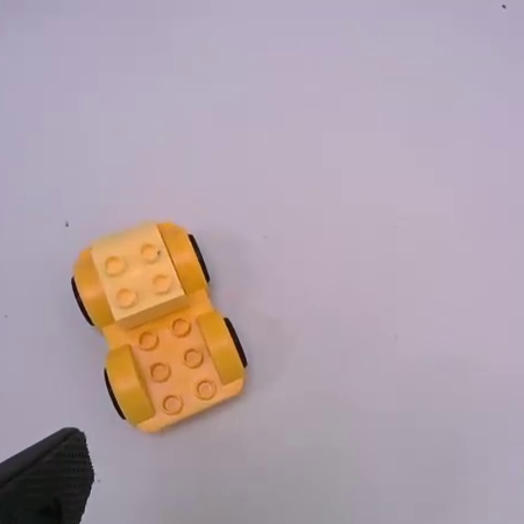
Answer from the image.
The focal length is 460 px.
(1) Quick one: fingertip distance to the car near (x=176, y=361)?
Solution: ~13.0 cm.
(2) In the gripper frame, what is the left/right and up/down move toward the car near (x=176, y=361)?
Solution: Left 6.0 cm, then down 5.1 cm.
